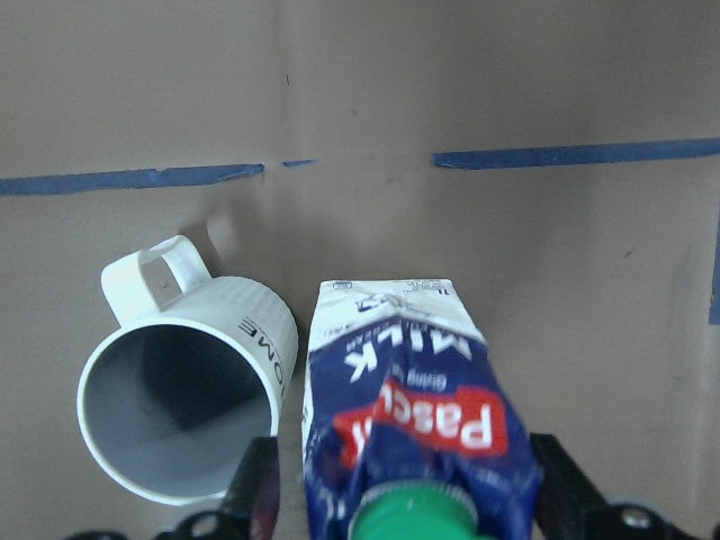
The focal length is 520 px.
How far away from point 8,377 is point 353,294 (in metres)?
0.224

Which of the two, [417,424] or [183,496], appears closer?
[417,424]

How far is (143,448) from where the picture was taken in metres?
0.236

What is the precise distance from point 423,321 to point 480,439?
0.213 ft

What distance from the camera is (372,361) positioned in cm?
16.8

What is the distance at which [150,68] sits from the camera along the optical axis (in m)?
0.275

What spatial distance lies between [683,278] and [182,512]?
33.6cm

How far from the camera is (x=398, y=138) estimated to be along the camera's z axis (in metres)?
0.283

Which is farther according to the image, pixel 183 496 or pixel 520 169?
pixel 520 169

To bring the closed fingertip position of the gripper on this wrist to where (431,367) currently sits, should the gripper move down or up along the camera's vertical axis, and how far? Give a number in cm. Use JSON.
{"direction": "up", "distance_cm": 2.8}

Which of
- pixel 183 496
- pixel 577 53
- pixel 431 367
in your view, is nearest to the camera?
pixel 431 367

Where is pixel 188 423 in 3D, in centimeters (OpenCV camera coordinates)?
(-9.0, 8.0, 27.1)

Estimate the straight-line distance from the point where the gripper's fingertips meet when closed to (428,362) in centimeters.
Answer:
3.0

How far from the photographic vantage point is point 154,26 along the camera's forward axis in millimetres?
270

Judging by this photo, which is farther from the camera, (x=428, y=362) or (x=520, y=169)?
(x=520, y=169)

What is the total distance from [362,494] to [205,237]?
7.98 inches

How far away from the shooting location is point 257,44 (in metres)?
0.273

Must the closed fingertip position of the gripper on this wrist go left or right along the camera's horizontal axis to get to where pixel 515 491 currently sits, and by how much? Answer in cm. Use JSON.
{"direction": "right", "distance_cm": 2.5}

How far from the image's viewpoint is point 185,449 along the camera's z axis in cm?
25.2

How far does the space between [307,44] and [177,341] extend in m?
0.173

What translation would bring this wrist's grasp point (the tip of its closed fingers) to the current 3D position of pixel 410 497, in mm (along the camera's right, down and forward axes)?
(-1, -5, -39)

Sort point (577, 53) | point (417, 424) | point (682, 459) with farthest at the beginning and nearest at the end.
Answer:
point (682, 459)
point (577, 53)
point (417, 424)

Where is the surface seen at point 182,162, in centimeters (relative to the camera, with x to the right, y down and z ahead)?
(-9.8, -5.9, 28.5)

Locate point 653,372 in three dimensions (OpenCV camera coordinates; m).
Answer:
(0.174, 0.062, 0.313)

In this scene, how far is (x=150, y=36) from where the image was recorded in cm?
27.1

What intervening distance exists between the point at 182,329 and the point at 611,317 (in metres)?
0.244

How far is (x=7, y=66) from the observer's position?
27.4 cm
